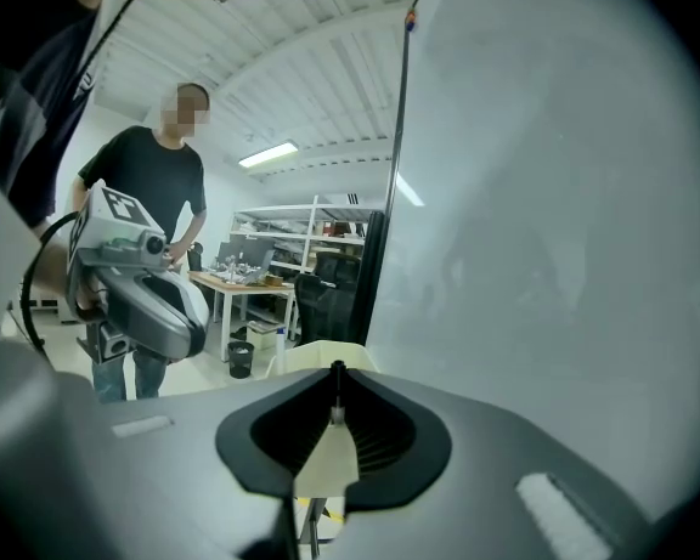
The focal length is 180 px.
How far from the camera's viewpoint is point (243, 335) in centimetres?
207.5

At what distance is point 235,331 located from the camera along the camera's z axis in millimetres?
2278

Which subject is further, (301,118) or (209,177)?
(209,177)

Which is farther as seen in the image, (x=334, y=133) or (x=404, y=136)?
(x=334, y=133)

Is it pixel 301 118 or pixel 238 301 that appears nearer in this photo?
pixel 301 118

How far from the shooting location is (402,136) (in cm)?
22.6

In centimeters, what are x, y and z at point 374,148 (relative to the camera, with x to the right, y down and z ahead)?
(35.2, -177.2, 216.4)

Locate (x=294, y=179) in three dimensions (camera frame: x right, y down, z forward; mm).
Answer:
(-1059, -1969, 3204)

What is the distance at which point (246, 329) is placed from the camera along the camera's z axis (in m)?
2.15

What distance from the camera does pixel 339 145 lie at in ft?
7.61

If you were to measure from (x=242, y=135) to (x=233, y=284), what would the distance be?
235.4 cm

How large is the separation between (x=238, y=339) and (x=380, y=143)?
10.342ft

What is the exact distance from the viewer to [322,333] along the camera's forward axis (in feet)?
3.54

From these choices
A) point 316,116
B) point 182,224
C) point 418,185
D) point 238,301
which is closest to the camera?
point 418,185

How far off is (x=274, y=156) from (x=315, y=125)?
0.68 metres

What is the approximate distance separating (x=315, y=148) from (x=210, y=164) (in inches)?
76.35

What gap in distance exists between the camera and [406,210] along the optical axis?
0.695 feet

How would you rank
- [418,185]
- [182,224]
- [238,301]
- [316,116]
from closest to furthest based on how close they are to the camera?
[418,185] → [316,116] → [182,224] → [238,301]

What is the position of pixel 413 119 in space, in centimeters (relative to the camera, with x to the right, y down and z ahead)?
(9.1, -22.1, 19.9)

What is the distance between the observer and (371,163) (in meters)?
2.60

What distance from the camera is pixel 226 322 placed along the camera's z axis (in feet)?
4.71

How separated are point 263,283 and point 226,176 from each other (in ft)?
8.29

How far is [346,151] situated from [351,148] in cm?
7.9
